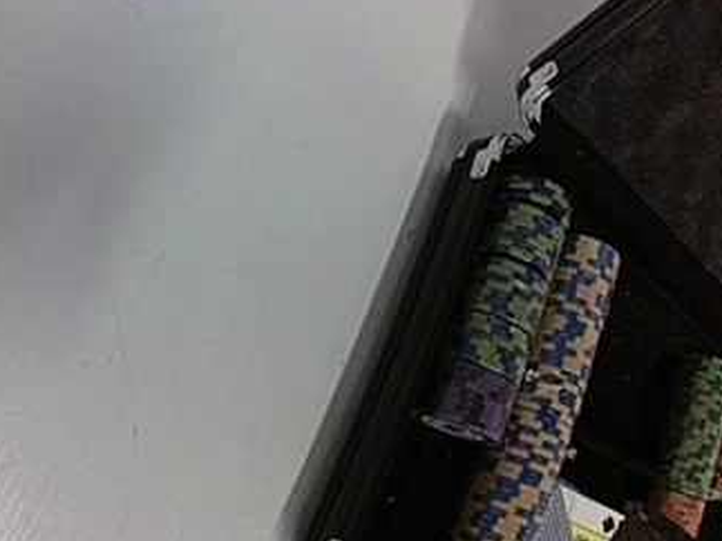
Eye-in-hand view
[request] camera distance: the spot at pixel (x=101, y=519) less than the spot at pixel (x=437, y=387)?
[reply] Yes
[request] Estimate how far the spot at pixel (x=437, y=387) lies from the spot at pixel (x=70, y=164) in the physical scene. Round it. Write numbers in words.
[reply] Sixteen centimetres
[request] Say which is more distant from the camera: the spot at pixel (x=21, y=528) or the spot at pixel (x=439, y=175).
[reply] The spot at pixel (x=439, y=175)
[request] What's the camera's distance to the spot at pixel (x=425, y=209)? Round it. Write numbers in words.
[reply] Thirty-three centimetres
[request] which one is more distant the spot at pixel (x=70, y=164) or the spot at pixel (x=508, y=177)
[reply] The spot at pixel (x=508, y=177)
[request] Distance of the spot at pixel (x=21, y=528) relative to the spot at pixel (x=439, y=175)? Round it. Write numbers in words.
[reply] Twenty-three centimetres
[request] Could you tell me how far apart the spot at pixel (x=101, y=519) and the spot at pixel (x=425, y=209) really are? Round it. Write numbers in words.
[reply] Nineteen centimetres
